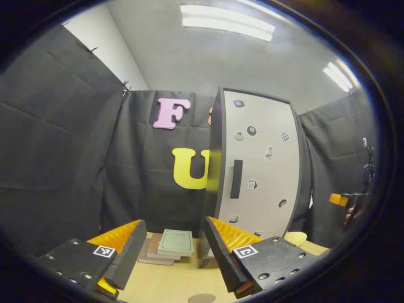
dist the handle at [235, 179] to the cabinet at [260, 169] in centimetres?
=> 11.4 cm
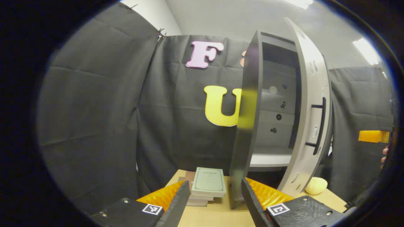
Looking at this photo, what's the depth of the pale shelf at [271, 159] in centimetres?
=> 43.5 cm
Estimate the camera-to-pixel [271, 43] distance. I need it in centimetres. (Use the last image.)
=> 38.8 cm
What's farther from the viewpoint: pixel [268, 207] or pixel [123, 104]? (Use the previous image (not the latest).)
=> pixel [123, 104]
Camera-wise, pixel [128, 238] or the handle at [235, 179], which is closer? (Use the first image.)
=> pixel [128, 238]
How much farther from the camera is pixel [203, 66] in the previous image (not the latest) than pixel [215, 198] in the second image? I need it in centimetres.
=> 129.4 cm
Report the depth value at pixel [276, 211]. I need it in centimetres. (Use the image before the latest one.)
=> 45.5 cm
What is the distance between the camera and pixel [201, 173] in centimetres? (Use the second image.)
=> 65.2 cm
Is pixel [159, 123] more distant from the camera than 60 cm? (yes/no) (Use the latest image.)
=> yes
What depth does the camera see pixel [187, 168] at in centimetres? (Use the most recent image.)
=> 87.2 cm
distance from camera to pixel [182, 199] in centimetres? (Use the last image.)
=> 10.1 cm
